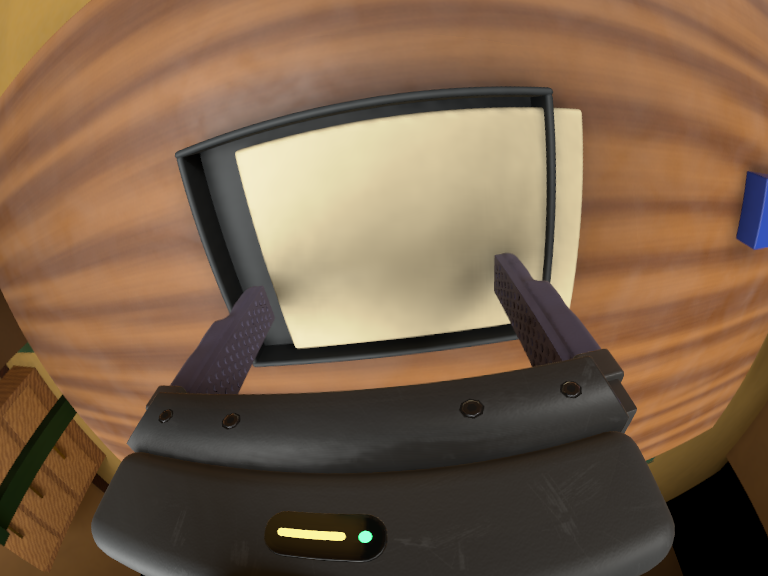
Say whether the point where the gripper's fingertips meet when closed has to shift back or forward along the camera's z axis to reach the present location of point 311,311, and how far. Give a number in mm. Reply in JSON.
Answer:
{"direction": "forward", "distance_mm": 20}

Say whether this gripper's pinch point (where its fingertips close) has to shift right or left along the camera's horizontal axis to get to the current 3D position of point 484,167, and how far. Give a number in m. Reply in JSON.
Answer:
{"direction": "right", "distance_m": 0.048}

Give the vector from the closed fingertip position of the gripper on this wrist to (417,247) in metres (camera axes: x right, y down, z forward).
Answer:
(0.019, -0.019, 0.001)

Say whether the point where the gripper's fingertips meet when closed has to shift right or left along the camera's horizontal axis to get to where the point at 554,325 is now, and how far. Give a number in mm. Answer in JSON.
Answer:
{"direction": "right", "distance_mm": 56}

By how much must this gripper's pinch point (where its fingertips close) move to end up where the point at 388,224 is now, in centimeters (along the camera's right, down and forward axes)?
(0.5, -2.9, -0.4)

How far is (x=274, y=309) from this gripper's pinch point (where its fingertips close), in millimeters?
74

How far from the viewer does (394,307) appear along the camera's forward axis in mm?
171

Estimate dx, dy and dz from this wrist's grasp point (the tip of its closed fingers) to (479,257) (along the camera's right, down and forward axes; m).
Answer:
(0.050, -0.015, 0.003)

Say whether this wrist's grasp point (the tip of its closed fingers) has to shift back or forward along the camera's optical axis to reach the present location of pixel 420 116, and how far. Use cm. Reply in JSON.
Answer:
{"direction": "back", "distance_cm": 2.8}

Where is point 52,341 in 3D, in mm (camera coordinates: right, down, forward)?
(-381, 62, 230)

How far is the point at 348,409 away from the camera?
62 millimetres

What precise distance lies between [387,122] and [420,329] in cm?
10.8

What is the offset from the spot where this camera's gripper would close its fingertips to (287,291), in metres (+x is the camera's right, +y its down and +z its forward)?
(-0.048, 0.002, 0.014)

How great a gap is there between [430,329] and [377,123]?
11.0 centimetres

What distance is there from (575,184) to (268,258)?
0.159 metres

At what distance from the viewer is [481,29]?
11.9 cm

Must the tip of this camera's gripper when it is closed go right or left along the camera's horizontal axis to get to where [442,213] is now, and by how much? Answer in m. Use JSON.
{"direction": "right", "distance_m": 0.030}

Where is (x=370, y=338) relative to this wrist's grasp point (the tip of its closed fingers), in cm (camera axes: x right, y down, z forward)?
(-0.5, 2.8, 2.8)

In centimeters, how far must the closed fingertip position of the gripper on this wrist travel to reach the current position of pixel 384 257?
1.6

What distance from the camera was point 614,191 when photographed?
0.156 metres
